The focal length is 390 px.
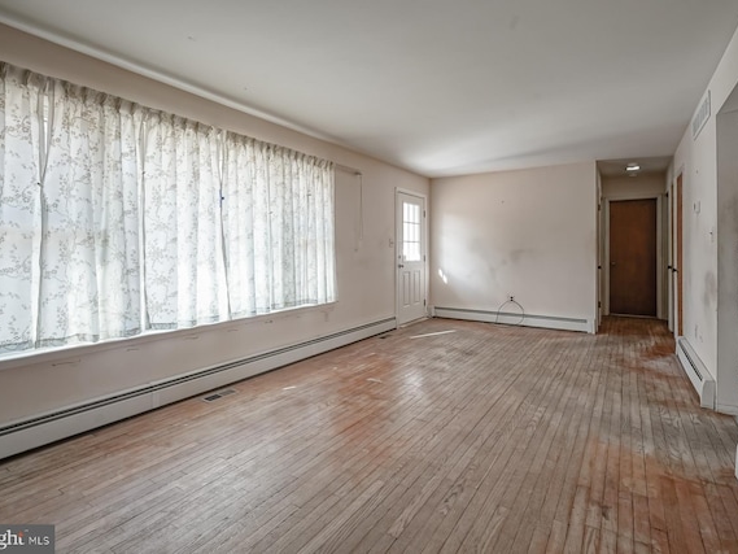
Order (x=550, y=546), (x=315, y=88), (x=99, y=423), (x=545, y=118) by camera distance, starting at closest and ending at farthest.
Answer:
(x=550, y=546) → (x=99, y=423) → (x=315, y=88) → (x=545, y=118)

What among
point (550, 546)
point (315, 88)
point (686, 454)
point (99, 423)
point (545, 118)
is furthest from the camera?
point (545, 118)

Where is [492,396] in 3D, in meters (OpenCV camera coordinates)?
(1.04, 1.00, 3.28)

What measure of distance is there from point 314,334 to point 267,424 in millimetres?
1904

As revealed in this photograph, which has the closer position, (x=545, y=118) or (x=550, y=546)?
(x=550, y=546)

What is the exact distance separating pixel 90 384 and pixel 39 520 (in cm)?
106

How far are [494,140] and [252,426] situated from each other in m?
4.06

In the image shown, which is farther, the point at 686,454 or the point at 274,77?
the point at 274,77

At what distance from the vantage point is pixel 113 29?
2.42 m

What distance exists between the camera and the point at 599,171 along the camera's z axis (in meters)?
6.37

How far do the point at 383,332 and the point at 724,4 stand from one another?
480 cm

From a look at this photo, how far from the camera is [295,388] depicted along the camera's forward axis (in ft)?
11.7

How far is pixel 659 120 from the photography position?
156 inches

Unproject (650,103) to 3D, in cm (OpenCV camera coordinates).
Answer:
(258, -159, 353)

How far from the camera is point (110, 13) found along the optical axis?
226cm

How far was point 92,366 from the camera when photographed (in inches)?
109

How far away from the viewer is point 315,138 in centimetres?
463

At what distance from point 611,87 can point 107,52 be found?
3783 mm

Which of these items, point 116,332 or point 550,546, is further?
point 116,332

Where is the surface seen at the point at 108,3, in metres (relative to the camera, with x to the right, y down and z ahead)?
(-1.41, -1.48, 2.17)

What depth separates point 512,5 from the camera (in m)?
2.13

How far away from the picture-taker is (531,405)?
308 centimetres

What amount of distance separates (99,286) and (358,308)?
3.19m
